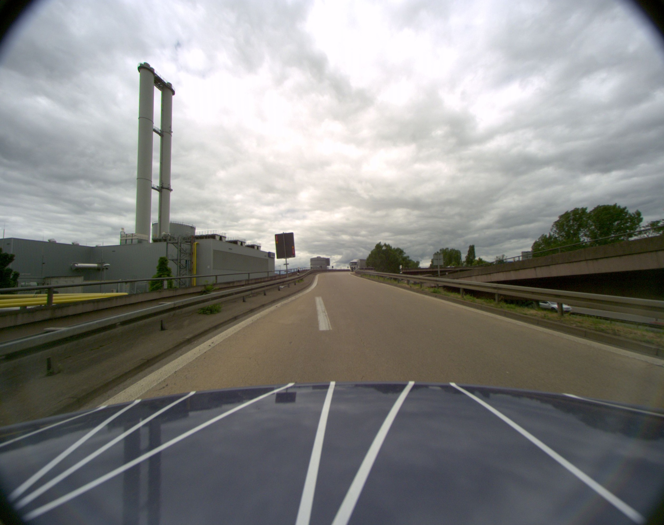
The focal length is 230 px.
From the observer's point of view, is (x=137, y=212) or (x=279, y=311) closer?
(x=279, y=311)

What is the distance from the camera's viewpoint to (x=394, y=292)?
46.8ft

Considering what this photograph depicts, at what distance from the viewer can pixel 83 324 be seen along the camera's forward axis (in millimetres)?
4435

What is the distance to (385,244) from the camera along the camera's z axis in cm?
4265

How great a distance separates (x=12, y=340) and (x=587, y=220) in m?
99.3

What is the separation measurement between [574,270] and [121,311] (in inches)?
704

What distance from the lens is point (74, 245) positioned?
210 ft

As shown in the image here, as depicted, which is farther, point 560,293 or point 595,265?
point 560,293

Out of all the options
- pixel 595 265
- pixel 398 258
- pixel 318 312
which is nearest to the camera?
pixel 318 312

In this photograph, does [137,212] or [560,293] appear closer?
[560,293]

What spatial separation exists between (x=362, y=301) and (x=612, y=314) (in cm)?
760

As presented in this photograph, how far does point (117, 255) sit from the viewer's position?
2614 inches

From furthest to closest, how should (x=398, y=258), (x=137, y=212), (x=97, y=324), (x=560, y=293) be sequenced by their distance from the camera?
(x=137, y=212) → (x=398, y=258) → (x=560, y=293) → (x=97, y=324)

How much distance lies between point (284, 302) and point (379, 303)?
4241mm

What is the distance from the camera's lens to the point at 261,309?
836 centimetres

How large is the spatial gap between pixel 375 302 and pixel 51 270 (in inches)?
3484

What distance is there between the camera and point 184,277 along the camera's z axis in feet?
201

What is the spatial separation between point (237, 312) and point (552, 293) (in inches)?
868

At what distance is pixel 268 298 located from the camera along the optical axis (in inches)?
424

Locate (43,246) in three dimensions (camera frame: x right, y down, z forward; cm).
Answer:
(-7233, -449, 5823)

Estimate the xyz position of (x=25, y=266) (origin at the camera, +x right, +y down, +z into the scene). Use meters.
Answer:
(-72.79, 0.39, 55.15)

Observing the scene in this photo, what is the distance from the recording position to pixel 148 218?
78.1 meters

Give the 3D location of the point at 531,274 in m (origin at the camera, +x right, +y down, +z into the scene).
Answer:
(12.22, 0.60, 14.35)
